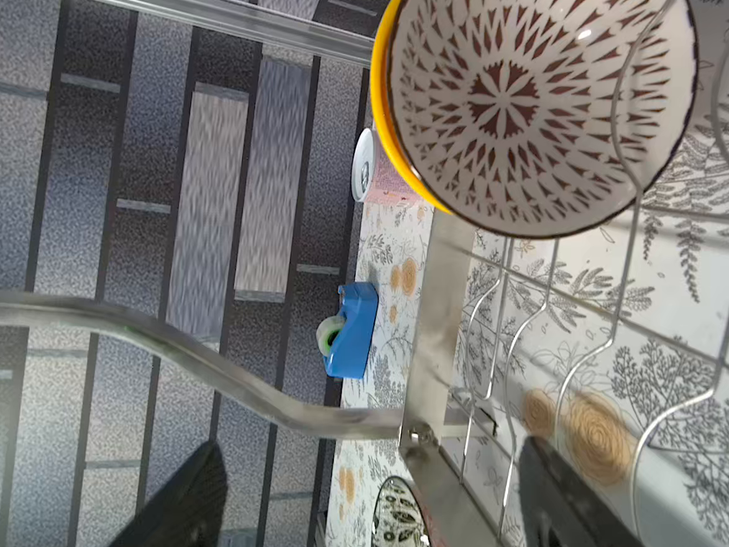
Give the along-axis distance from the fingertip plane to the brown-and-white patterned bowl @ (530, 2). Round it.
roughly 14 cm
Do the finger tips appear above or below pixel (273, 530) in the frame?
above
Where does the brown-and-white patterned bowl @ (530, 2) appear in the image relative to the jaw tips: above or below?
above
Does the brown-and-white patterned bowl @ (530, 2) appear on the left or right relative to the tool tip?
right
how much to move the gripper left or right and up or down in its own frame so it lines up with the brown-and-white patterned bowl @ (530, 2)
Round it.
right 7 cm, up 9 cm
